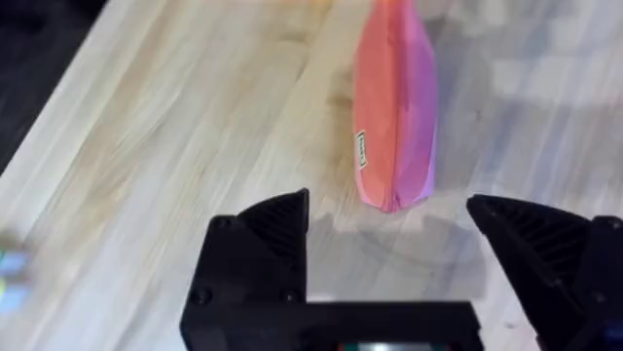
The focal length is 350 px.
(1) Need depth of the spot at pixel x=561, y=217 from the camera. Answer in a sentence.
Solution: Looking through the camera, the spot at pixel x=561, y=217 is about 0.168 m away.
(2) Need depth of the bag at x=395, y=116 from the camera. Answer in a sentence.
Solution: Looking through the camera, the bag at x=395, y=116 is about 0.320 m away.
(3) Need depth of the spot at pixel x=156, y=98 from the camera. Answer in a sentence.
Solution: Looking through the camera, the spot at pixel x=156, y=98 is about 0.463 m away.
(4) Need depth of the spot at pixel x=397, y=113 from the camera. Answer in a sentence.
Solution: Looking through the camera, the spot at pixel x=397, y=113 is about 0.319 m away.
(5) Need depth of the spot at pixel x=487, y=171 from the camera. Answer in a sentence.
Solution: Looking through the camera, the spot at pixel x=487, y=171 is about 0.380 m away.
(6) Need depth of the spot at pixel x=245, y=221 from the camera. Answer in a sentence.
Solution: Looking through the camera, the spot at pixel x=245, y=221 is about 0.164 m away.
